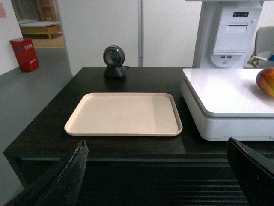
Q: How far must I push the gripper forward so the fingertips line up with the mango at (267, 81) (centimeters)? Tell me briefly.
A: Looks like 29.8 cm.
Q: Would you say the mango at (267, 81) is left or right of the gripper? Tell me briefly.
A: Easy: right.
